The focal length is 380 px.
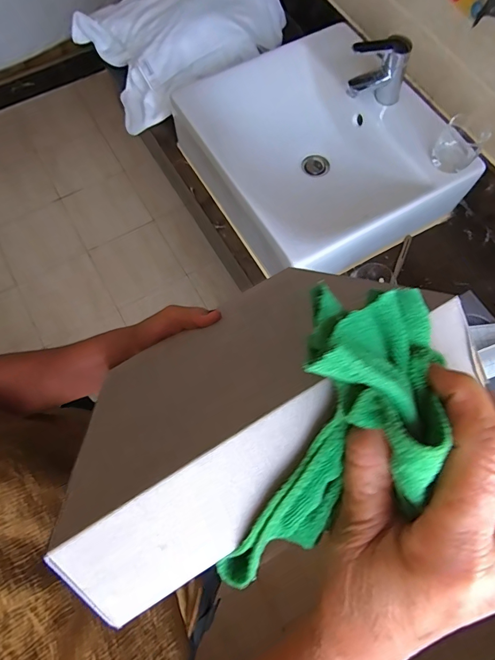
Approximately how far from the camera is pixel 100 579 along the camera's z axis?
17.3 cm

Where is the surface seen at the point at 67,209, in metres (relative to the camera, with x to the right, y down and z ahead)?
(-0.730, -0.489, 1.546)

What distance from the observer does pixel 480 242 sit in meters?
0.80

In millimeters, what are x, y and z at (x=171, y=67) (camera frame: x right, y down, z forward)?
(-165, -572, 829)

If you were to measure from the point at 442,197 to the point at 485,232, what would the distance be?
17.2 cm

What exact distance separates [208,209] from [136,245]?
0.82 meters

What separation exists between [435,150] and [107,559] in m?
0.81

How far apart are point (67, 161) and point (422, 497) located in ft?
5.96

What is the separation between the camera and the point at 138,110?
86.9 centimetres

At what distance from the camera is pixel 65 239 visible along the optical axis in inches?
58.58

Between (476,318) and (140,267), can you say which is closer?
(476,318)

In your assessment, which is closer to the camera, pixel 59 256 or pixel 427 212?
pixel 427 212

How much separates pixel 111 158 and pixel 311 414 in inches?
67.28

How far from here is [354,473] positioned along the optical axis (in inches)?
6.57

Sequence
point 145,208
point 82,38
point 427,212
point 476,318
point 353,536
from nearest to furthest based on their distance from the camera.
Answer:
point 353,536, point 476,318, point 427,212, point 82,38, point 145,208

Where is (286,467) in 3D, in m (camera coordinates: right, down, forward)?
(0.018, 0.066, 0.181)

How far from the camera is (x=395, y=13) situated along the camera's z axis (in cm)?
82.5

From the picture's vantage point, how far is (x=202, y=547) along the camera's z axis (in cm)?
18.2

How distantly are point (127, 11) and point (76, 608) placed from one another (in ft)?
3.77

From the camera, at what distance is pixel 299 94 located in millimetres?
821

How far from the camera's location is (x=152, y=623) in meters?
0.26

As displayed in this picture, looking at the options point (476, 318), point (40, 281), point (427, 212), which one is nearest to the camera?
point (476, 318)

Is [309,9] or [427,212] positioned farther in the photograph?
[309,9]
